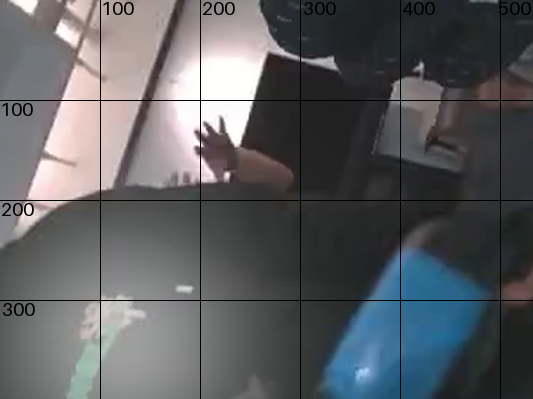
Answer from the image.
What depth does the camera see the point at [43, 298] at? 671 millimetres
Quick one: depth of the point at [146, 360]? 632 millimetres
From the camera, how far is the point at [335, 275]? 727 millimetres
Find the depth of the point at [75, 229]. 708 millimetres
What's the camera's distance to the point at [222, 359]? 633 millimetres
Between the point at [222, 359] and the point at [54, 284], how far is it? 167 millimetres
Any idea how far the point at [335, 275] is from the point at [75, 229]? 251 millimetres
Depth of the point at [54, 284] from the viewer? 677 millimetres
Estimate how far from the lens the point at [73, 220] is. 716 millimetres
